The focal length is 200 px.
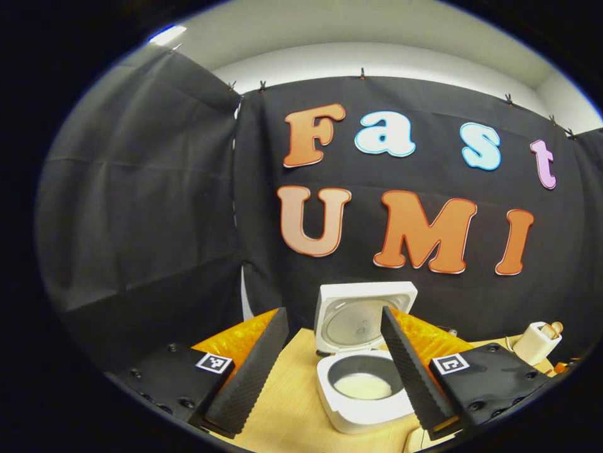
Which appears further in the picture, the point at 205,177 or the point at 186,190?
the point at 205,177

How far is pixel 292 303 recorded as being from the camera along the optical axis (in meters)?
0.943

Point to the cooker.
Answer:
(364, 384)

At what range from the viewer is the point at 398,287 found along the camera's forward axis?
15.21 inches

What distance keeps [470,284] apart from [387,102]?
3.019ft

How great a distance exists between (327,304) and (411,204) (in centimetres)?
50.5

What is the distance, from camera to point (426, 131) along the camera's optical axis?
0.590m

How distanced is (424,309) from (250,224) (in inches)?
34.56

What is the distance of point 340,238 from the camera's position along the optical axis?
760 mm

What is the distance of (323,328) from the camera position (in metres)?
0.385

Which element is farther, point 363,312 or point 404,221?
point 404,221

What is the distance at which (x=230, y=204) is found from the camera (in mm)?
934

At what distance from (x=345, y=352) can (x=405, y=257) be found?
43.0cm

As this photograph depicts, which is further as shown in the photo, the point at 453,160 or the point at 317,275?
the point at 317,275

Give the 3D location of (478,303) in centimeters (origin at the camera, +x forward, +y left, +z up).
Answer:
(51.2, -69.8, -36.0)

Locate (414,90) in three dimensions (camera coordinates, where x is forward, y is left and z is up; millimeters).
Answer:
(585, -465, 694)

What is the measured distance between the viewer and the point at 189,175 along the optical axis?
0.692 m

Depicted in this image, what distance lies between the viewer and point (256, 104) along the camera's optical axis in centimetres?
92.3
